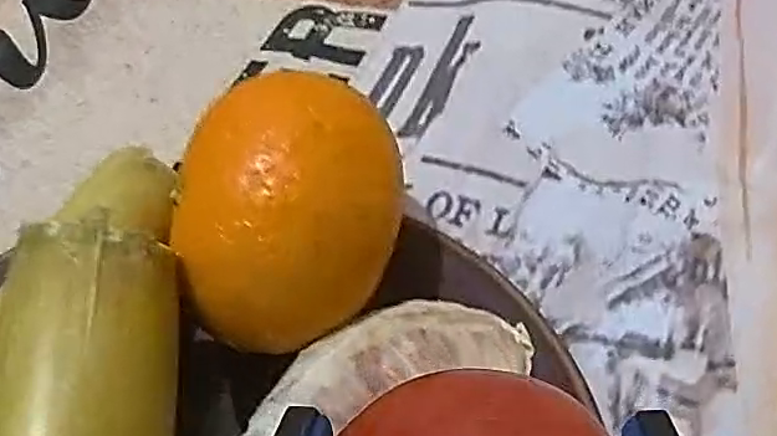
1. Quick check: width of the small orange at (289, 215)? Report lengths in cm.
About 4.6 centimetres, judging by the image.
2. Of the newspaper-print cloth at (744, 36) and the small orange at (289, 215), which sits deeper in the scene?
That would be the newspaper-print cloth.
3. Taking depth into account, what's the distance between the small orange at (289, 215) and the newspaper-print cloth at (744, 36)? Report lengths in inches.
Roughly 6.1 inches in a straight line.
